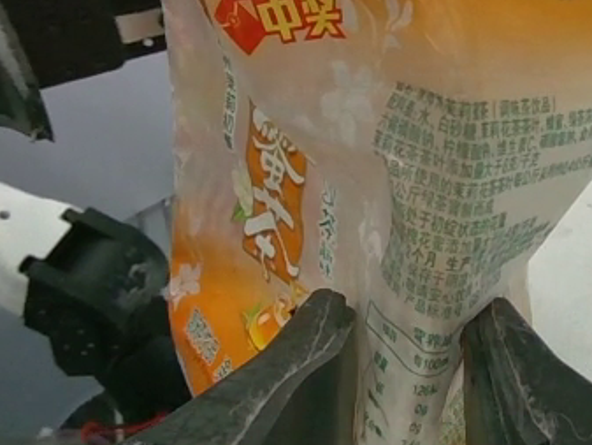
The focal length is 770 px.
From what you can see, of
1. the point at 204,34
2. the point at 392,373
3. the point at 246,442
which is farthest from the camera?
the point at 204,34

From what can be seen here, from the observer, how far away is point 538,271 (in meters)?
0.526

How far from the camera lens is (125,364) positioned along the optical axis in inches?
21.15

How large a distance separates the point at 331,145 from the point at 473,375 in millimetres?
43

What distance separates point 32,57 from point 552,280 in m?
0.378

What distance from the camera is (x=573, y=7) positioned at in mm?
104

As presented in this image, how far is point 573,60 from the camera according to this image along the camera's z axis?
108 mm

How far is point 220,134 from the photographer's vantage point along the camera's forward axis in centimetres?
17.8

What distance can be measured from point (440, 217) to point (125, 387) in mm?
471

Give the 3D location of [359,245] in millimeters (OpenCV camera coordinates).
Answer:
(11, 4, 131)

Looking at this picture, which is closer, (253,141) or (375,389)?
(375,389)

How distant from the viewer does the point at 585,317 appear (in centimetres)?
47.7

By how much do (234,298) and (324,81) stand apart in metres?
0.080

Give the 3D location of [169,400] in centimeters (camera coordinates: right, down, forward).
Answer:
(-8.6, 12.5, 56.2)

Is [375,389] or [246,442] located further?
[375,389]

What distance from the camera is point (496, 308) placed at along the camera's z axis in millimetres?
125

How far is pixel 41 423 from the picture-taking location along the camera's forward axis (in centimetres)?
70.0

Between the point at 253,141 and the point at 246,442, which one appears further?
the point at 253,141

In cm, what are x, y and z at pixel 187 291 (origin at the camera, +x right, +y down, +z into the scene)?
(-2.6, 1.7, 20.0)

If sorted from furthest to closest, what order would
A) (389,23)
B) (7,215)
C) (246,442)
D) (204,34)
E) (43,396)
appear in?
(43,396)
(7,215)
(204,34)
(389,23)
(246,442)

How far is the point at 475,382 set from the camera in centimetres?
11.6

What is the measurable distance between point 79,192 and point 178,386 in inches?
13.08

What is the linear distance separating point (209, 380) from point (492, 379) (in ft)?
0.324
